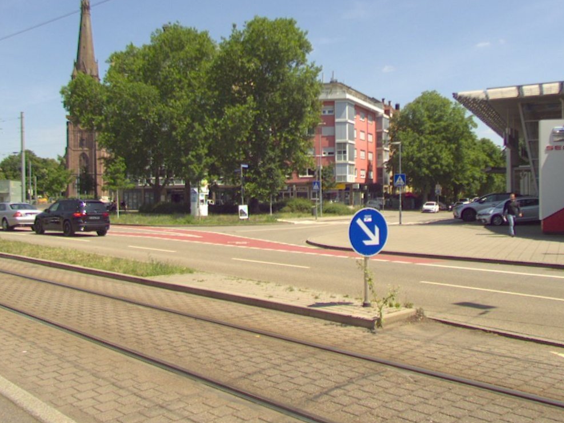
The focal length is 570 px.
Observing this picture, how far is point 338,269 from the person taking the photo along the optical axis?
44.0ft

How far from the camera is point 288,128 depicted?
60.4 m

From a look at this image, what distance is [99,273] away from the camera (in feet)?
36.2

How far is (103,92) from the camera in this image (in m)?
64.2

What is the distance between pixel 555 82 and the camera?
103ft

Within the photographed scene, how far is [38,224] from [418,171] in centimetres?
6052

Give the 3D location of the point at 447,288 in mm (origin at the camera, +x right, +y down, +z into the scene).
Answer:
(2886, 1304, 10153)

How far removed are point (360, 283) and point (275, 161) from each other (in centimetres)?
3960

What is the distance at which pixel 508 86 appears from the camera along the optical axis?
107ft

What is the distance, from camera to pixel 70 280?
1061cm

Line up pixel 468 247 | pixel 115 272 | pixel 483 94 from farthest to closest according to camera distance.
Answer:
pixel 483 94 > pixel 468 247 > pixel 115 272

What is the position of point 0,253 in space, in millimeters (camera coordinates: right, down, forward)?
(-7793, 1127, 15565)

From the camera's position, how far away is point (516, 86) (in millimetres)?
32341

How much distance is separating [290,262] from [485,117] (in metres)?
30.4

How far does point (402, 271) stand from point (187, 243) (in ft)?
38.3

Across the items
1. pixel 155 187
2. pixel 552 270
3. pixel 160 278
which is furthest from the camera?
pixel 155 187

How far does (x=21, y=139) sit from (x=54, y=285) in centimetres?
5167

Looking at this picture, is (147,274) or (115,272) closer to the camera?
(147,274)

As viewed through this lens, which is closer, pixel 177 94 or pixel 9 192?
pixel 177 94

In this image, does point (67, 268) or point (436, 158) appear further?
point (436, 158)

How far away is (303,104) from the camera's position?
173 feet

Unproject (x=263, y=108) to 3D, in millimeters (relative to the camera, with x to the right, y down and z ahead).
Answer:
(-1852, -9687, 54997)

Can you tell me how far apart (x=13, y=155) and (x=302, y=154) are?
28954 mm
